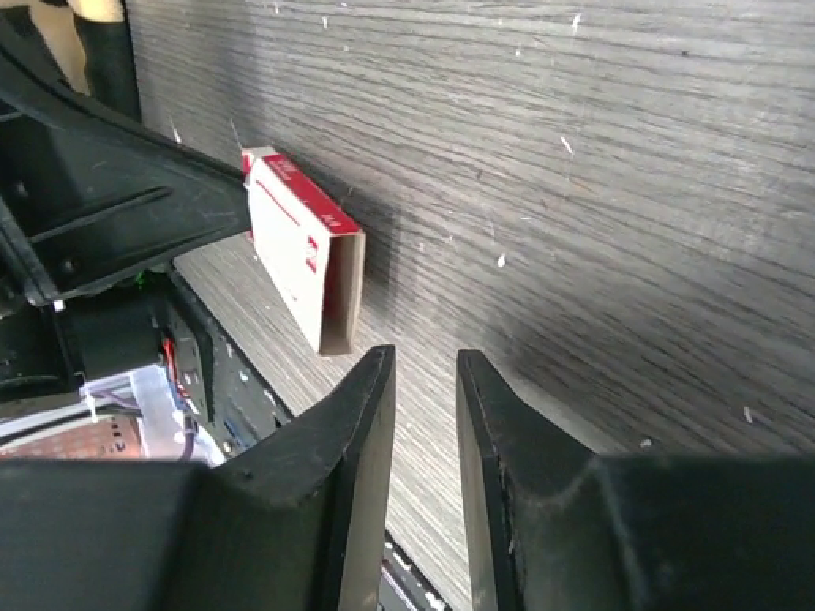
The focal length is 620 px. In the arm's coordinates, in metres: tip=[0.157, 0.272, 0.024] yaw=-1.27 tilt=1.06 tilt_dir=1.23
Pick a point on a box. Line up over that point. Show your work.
Box: pixel (310, 245)
Where the gripper would land: (474, 347)
Offset right in the image ≈ -0.046 m
Offset up in the image ≈ 0.021 m
Image right, in the arm's axes = (cos(yaw), sin(yaw)) = (cos(-1.27), sin(-1.27)) = (0.296, -0.955)
Image up, in the arm's axes = (-sin(yaw), cos(yaw)) = (0.955, 0.296)
Move = offset right * image right + offset up * image up = -0.046 * (0.296, -0.955) + 0.021 * (0.955, 0.296) = (0.006, 0.050) m
Goal = tip + move = (0.157, 0.272) + (0.006, 0.050) = (0.163, 0.322) m
Length of the move = sqrt(0.006^2 + 0.050^2) = 0.050 m
Lined up before the move (within 0.02 m)? 0.050 >= 0.02, so no
